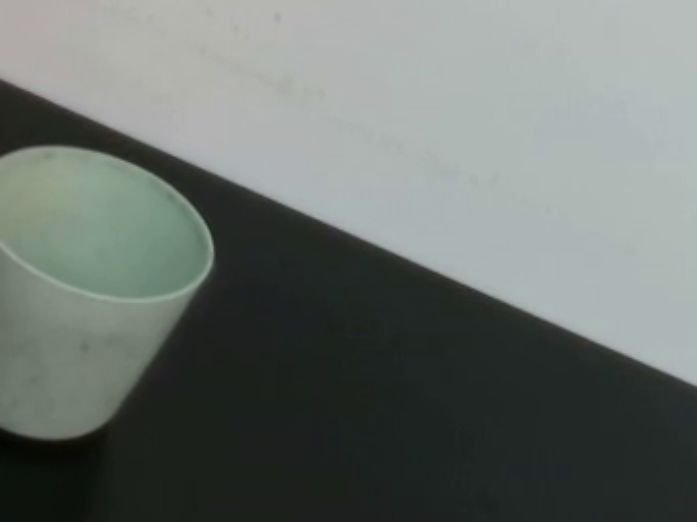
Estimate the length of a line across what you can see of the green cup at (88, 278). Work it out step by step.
Actual size ≈ 10.4 cm
Edges: (69, 437), (103, 154)
Apparent size = √((103 − 69)² + (437 − 154)²) = 285 px
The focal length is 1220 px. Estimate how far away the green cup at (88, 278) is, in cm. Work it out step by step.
Depth = focal length × actual size ÷ apparent size = 1220 × 10.4 ÷ 285 = 44.5 cm
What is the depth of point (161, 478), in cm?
46.6
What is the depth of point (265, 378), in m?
0.534
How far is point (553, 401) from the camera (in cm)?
62.2
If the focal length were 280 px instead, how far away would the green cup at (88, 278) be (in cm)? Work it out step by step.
Depth = focal length × actual size ÷ apparent size = 280 × 10.4 ÷ 285 = 10.2 cm
